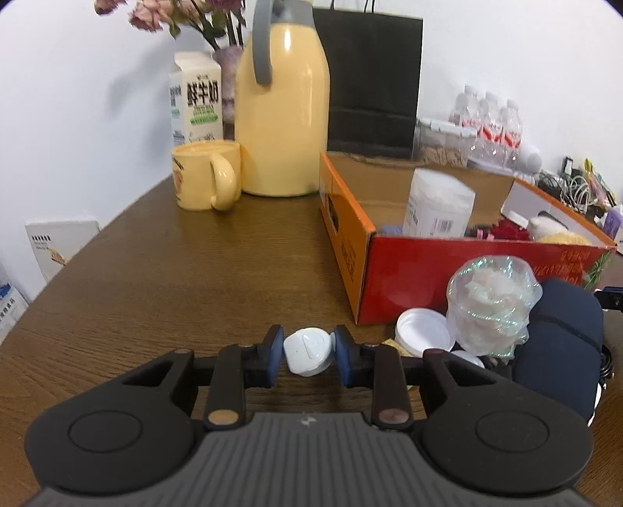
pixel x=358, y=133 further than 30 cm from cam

Yes.

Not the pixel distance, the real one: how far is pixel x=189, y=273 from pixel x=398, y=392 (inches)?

8.5 in.

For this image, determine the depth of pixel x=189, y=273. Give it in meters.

0.241 m.

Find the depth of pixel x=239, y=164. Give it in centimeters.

36.9 cm.

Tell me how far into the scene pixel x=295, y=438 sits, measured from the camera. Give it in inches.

2.1 in.

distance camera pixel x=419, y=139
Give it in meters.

0.491 m.

